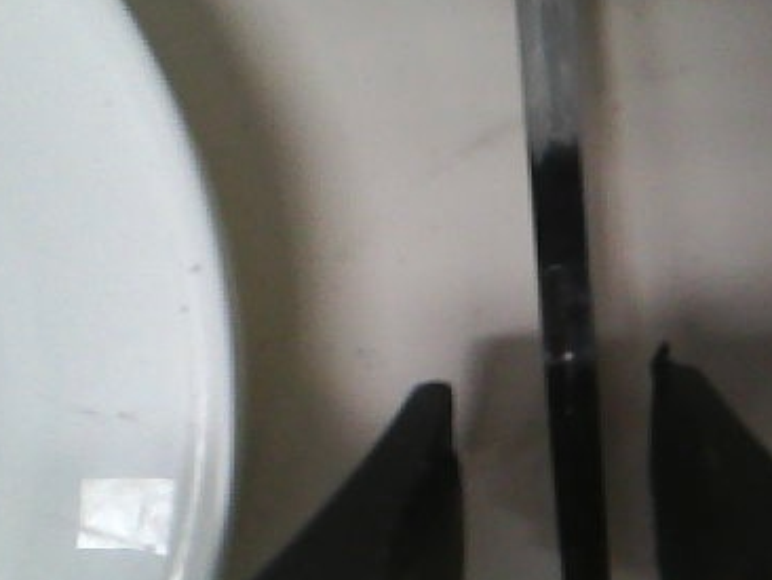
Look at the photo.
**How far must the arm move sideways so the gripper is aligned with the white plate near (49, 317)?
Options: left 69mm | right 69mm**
left 69mm

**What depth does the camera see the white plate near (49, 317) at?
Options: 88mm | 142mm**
142mm

